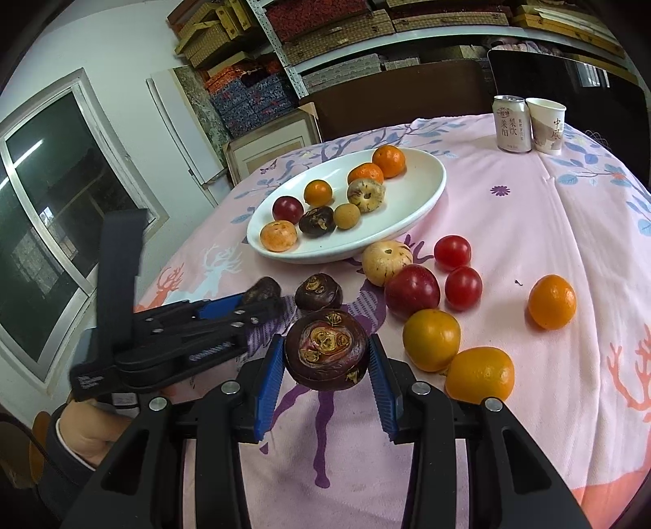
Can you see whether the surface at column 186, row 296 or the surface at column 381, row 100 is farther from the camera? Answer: The surface at column 381, row 100.
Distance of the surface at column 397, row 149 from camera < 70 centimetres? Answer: Yes.
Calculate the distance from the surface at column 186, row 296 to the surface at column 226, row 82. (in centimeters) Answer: 150.0 centimetres.
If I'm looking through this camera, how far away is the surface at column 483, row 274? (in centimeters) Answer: 17.4 centimetres.
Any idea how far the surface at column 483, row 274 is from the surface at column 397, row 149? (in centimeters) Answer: 21.7 centimetres.
